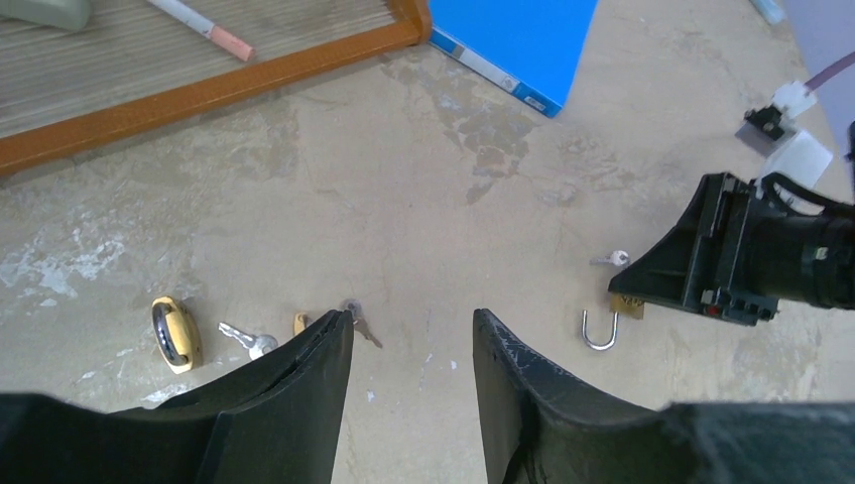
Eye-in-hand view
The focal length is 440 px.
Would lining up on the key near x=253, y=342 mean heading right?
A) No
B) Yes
A
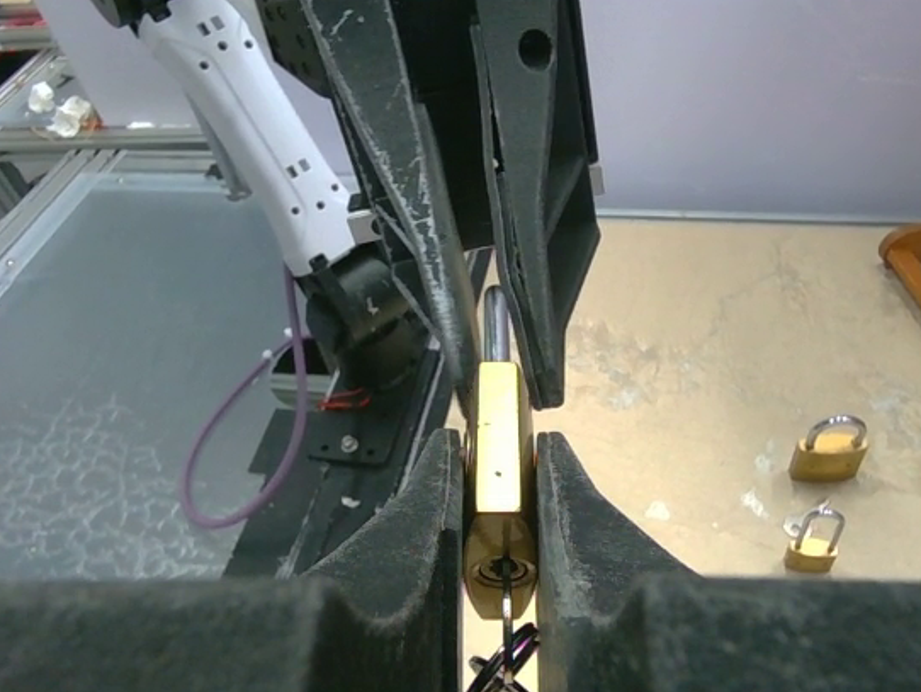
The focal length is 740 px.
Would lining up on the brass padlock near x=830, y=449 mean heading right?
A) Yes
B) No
A
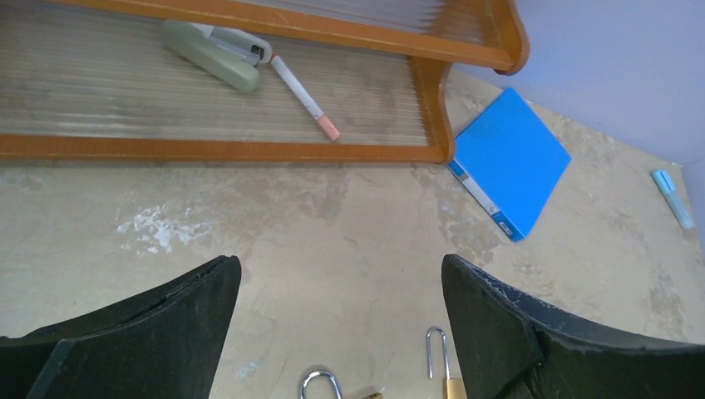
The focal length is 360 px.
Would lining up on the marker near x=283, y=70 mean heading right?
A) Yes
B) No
B
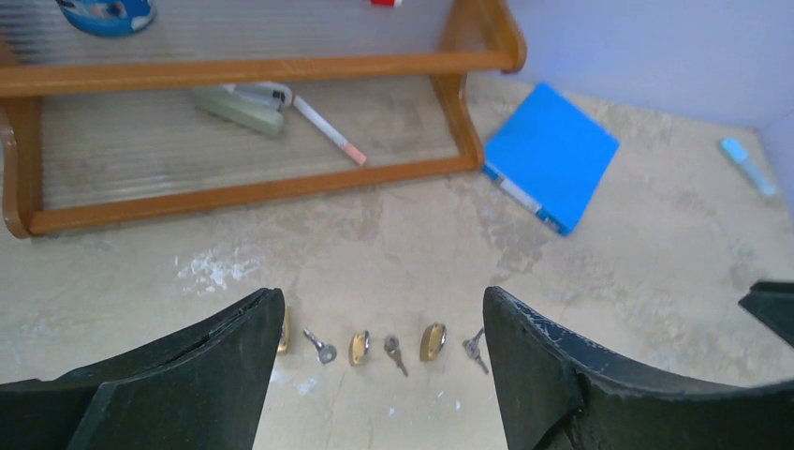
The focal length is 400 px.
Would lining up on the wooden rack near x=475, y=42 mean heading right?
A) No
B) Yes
B
